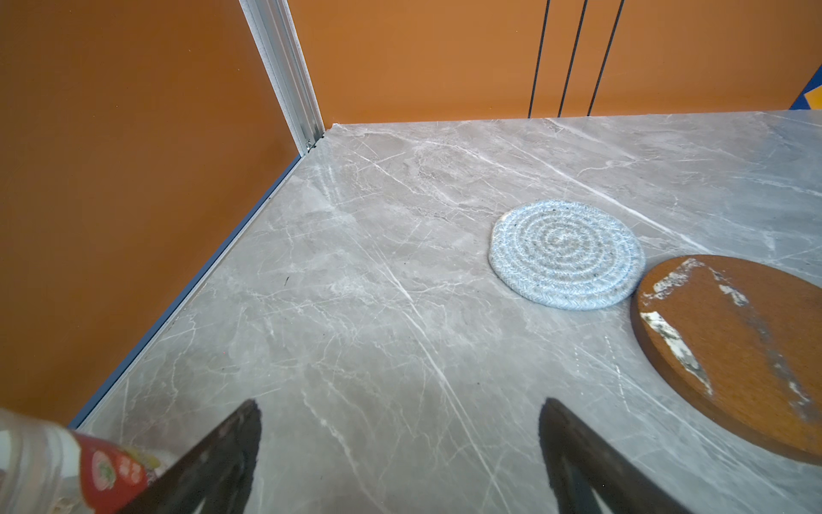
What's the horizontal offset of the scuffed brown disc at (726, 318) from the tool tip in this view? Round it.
19 centimeters right.

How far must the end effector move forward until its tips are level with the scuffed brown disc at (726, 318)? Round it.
7 centimeters.

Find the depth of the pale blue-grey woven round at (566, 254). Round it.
21 centimeters.

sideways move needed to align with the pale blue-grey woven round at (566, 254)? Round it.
13 centimeters right.

